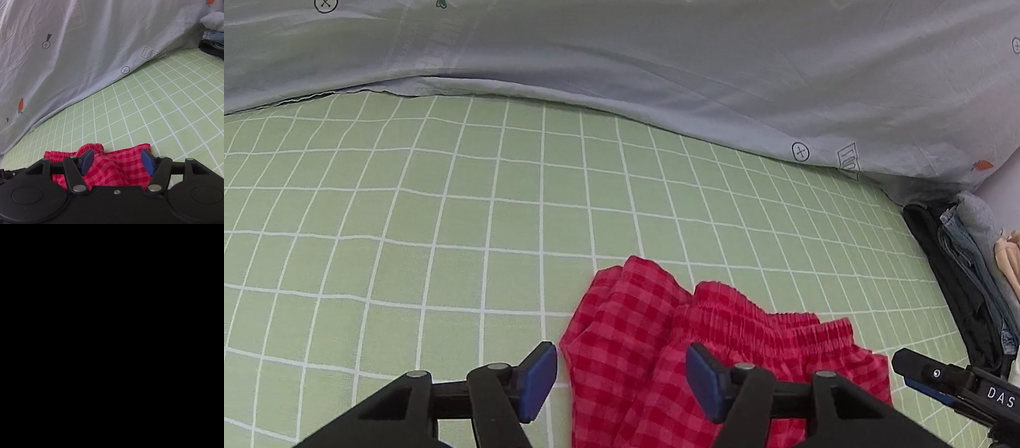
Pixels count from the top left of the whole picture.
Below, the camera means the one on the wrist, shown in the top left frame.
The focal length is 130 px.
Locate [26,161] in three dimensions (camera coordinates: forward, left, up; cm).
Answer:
(37.7, 32.4, -18.1)

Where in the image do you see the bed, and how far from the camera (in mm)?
[46, 60], 381 mm

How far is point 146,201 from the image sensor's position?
0.044 m

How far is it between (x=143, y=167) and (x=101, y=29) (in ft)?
1.286

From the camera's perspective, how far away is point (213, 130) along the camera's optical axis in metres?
0.172

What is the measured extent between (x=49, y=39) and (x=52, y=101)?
247mm

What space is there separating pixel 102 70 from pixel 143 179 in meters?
0.377

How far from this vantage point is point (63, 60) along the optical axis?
0.396 m

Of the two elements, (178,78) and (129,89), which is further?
(129,89)

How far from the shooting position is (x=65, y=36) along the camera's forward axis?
0.341 m

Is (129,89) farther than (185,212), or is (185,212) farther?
(129,89)

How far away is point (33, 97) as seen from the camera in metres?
0.444

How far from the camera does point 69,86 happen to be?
1.512ft

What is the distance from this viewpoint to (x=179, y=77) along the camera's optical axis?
30.4 cm

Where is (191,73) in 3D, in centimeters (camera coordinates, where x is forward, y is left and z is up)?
(29.2, -21.7, 10.9)

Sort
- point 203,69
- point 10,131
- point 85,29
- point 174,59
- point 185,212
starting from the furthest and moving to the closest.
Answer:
point 10,131
point 174,59
point 85,29
point 203,69
point 185,212

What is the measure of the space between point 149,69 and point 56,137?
1.241 ft

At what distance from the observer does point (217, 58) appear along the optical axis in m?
0.279
